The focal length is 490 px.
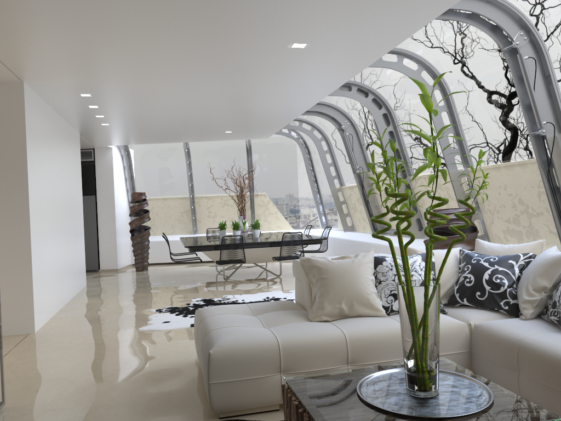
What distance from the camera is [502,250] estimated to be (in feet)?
13.2

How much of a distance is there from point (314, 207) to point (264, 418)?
32.2 feet

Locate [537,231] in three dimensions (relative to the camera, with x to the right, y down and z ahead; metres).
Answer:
(2.90, 0.23, 5.50)

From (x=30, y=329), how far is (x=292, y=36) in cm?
437

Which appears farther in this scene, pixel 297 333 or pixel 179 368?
pixel 179 368

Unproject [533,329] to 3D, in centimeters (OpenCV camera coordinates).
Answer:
(161, 76, 309)

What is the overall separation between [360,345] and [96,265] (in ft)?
31.2

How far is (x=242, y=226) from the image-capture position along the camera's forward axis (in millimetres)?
9754

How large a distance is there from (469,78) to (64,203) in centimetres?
611

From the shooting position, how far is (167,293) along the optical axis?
26.2ft

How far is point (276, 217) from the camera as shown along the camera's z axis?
1273 centimetres

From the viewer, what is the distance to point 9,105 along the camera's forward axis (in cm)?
557

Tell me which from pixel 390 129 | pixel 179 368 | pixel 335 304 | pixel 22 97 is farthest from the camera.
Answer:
pixel 390 129

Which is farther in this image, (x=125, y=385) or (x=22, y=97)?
(x=22, y=97)

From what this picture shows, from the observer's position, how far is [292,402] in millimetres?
2351

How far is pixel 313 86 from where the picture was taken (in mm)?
6415

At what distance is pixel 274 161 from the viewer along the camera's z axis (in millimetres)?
12368

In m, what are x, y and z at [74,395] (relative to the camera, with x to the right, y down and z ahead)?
(-1.53, 1.37, 3.60)

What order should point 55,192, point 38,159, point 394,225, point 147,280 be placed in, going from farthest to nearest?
point 147,280, point 394,225, point 55,192, point 38,159

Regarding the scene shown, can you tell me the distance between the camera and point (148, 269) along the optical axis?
11281mm

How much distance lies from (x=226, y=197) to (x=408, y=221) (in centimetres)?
1036

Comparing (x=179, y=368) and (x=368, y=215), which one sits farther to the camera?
(x=368, y=215)

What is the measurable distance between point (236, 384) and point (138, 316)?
3.65m
